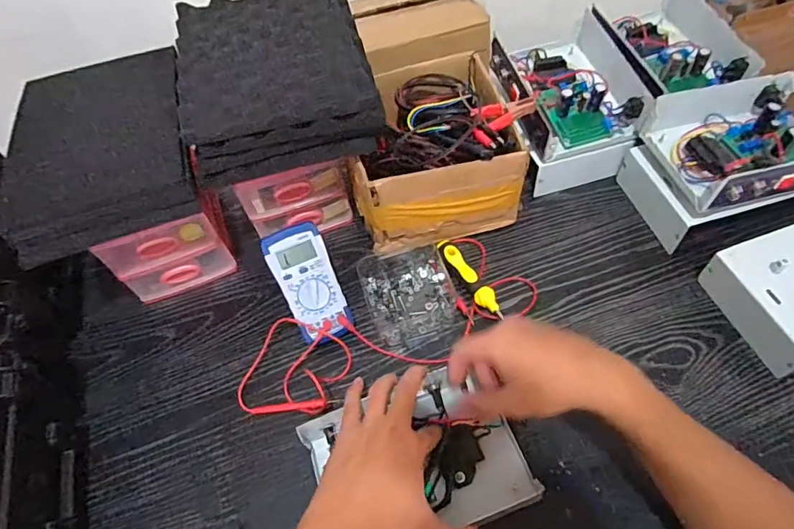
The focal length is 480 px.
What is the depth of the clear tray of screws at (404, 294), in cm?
60.5
